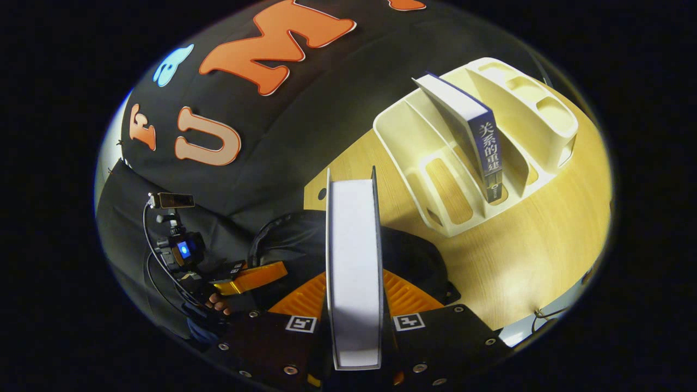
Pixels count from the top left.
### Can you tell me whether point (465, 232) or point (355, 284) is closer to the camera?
Point (355, 284)

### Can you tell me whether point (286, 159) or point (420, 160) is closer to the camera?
Point (420, 160)

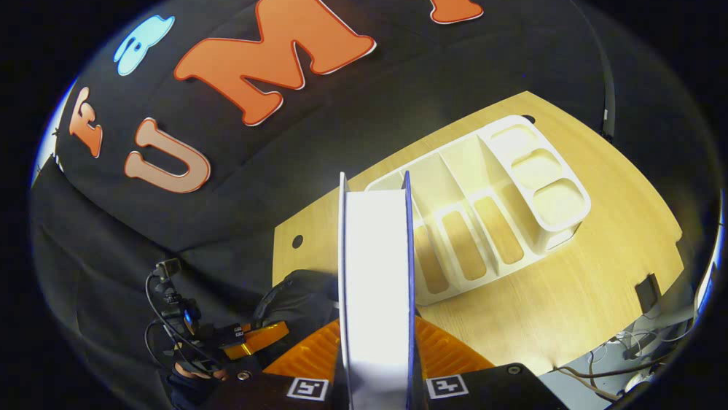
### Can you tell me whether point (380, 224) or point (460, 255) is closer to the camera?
Point (380, 224)

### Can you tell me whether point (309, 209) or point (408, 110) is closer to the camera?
Point (408, 110)

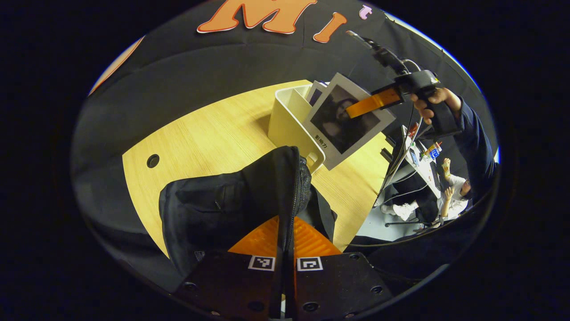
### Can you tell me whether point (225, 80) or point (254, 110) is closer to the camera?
Point (225, 80)

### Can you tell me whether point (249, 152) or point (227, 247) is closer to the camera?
Point (227, 247)

